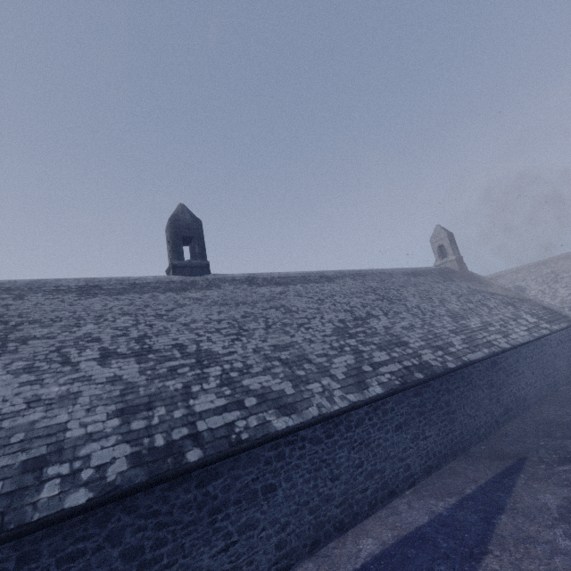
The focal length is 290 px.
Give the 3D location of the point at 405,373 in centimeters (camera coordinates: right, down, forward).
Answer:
(430, 315, 1022)

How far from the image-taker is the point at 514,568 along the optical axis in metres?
5.44

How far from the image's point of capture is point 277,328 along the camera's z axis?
11.4 metres

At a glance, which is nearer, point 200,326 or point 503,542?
point 503,542

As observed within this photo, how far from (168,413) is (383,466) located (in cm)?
637

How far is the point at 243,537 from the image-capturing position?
20.3 feet

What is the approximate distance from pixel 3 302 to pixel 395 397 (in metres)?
13.4

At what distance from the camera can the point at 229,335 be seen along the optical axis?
10375mm

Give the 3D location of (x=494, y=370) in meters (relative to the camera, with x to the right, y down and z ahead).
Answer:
(9.41, 3.83, 12.84)

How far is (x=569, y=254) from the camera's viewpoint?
100 ft

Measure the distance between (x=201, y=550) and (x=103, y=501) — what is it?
2.23m

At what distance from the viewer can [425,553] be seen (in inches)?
244

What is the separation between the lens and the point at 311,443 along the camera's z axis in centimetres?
757

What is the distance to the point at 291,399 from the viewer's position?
318 inches

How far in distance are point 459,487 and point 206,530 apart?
7.18 metres

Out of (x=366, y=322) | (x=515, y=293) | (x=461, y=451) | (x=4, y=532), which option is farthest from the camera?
(x=515, y=293)

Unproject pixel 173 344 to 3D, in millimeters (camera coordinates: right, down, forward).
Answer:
(-3625, 1921, 9242)

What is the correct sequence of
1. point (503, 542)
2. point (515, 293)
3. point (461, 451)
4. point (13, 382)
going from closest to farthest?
point (503, 542)
point (13, 382)
point (461, 451)
point (515, 293)

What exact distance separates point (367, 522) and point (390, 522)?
60cm

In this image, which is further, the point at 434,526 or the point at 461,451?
the point at 461,451

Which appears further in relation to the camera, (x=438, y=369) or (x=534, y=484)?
(x=438, y=369)

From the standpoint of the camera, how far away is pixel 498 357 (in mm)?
13312

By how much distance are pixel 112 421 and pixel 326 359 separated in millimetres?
6456
